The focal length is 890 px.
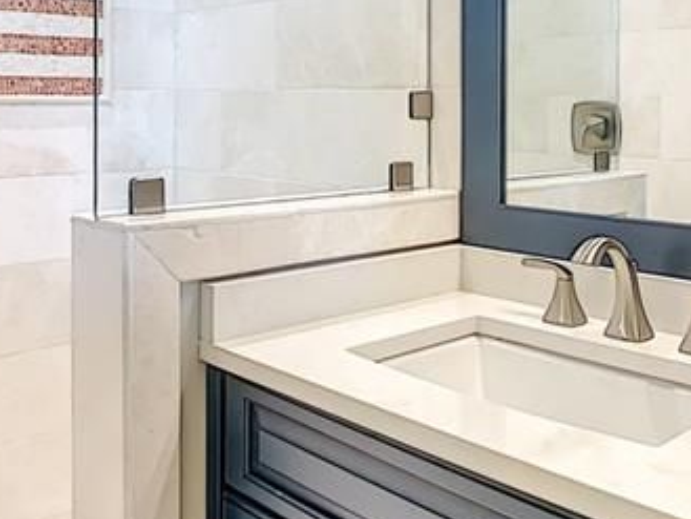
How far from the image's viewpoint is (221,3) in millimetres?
1610

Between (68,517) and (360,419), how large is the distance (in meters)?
1.47

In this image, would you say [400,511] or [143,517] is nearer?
[400,511]

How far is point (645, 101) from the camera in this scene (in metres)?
1.55

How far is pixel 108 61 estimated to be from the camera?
1.41m

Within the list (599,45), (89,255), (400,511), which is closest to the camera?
(400,511)

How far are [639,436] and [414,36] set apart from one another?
2.74 feet

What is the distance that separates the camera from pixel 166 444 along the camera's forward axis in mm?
1343

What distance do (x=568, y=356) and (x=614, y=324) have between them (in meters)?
0.08

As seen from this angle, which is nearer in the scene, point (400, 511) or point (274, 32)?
point (400, 511)

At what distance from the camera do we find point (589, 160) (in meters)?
1.61

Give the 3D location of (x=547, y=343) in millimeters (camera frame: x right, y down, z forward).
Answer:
(305, 122, 1430)

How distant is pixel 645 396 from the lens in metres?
1.32

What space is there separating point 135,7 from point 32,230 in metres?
0.86

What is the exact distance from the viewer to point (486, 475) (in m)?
0.99

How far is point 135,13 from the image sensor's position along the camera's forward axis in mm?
1455

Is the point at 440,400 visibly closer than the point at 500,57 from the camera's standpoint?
Yes

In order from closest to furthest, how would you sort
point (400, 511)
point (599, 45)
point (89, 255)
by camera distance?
point (400, 511)
point (89, 255)
point (599, 45)

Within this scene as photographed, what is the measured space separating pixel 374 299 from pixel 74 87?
106 centimetres

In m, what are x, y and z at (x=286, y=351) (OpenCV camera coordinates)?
(-0.09, 0.13, 1.30)

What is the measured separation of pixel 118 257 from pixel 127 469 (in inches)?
12.0

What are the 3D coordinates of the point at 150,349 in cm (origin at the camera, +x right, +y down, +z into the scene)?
(-28, 13, 129)

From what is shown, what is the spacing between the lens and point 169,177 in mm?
1388
